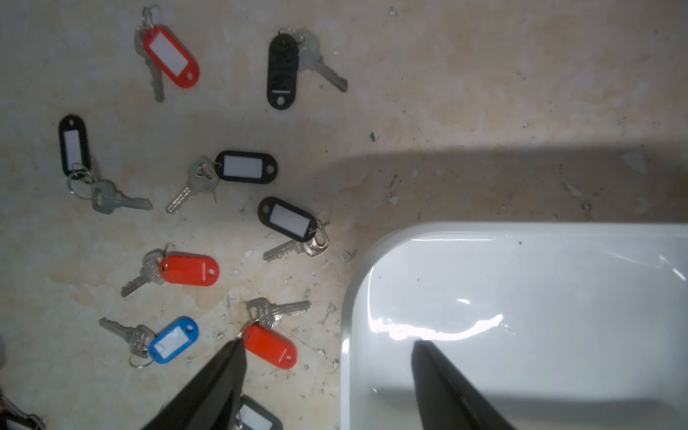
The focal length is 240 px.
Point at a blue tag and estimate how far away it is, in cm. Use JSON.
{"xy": [175, 339], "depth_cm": 20.1}
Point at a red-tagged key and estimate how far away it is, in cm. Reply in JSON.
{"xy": [163, 47], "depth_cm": 18.4}
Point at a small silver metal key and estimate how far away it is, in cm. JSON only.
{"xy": [201, 181], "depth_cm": 19.0}
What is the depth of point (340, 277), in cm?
18.7
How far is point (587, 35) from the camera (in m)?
0.16
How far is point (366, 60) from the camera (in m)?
0.17
